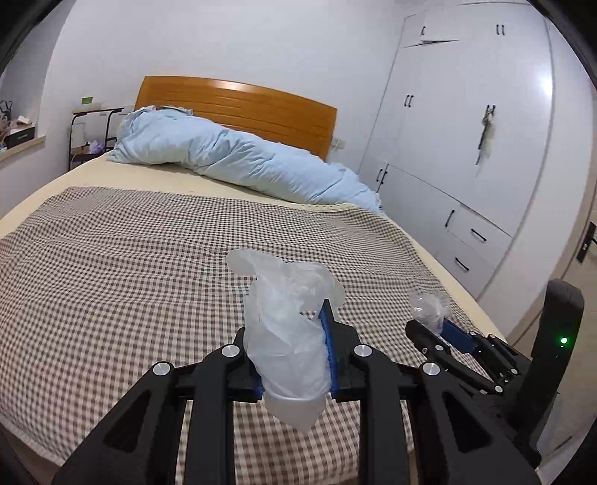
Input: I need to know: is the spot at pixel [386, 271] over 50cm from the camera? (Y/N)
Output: Y.
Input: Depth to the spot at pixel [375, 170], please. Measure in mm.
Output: 1991
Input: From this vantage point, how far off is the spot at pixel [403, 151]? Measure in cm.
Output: 164.0
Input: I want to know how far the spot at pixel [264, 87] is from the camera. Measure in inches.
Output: 61.6
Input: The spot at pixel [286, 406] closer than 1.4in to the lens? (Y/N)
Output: N.
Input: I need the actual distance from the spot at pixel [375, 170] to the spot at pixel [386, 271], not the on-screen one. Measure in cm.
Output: 164.0
